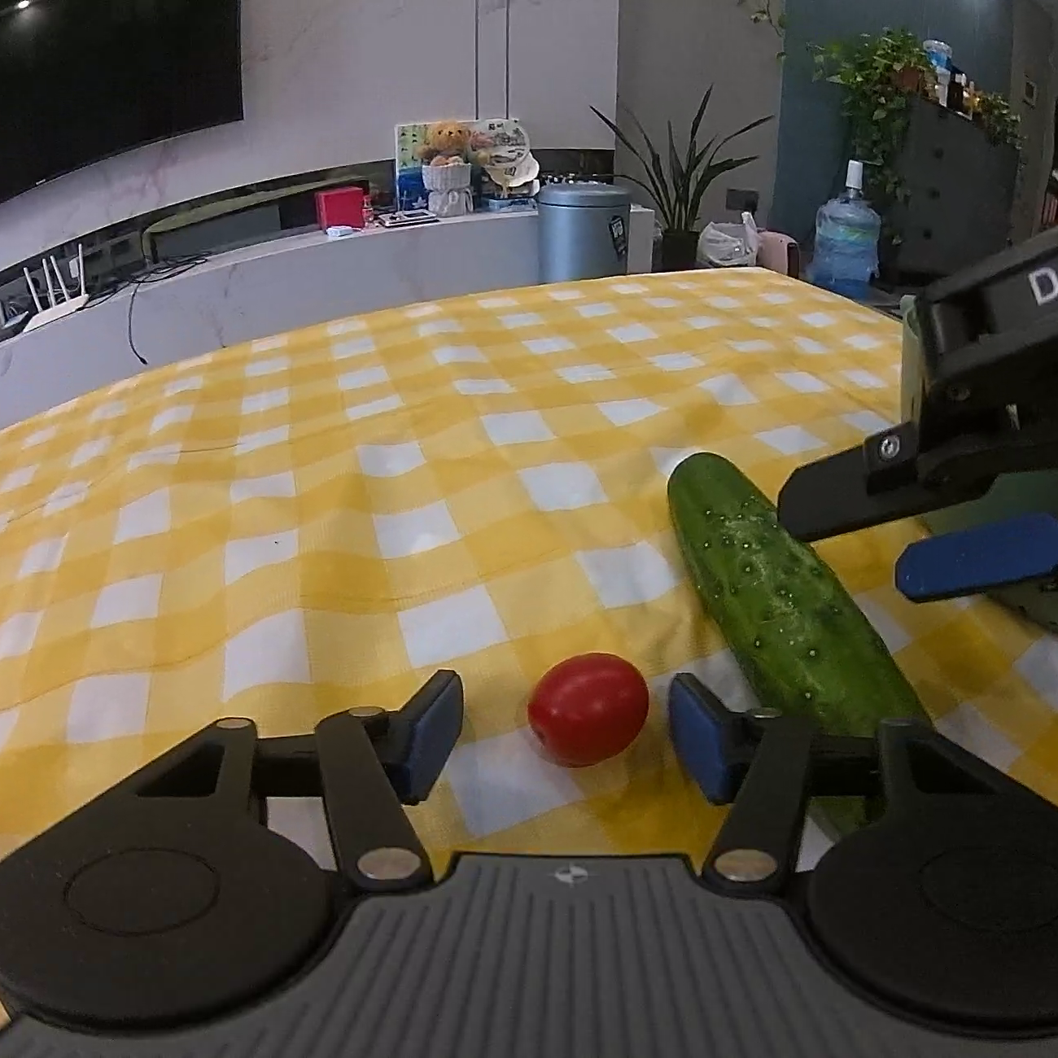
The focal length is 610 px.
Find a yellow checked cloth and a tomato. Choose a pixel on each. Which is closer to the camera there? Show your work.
Yellow checked cloth: at (258, 522), depth ≈ 22.6 cm
Tomato: at (588, 709), depth ≈ 14.5 cm
Compare the depths: 14.5 < 22.6
Closer to the camera: tomato
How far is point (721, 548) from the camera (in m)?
0.18
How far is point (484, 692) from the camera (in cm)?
16.9
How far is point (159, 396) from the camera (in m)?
0.34
